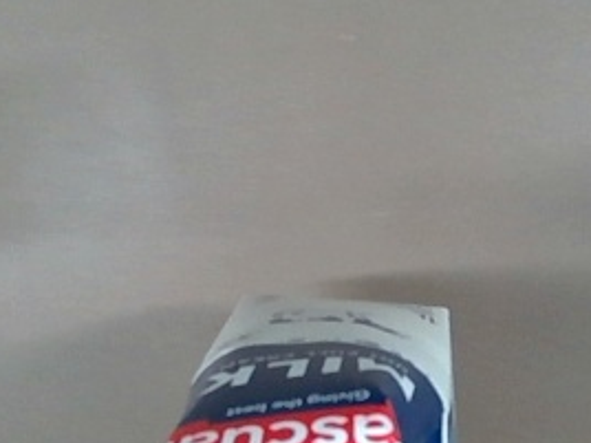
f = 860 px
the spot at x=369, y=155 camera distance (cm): 38
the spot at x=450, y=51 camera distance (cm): 38
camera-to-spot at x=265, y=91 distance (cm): 38
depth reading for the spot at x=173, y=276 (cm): 39
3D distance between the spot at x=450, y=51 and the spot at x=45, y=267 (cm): 21
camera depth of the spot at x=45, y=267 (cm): 39
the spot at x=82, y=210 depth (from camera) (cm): 39
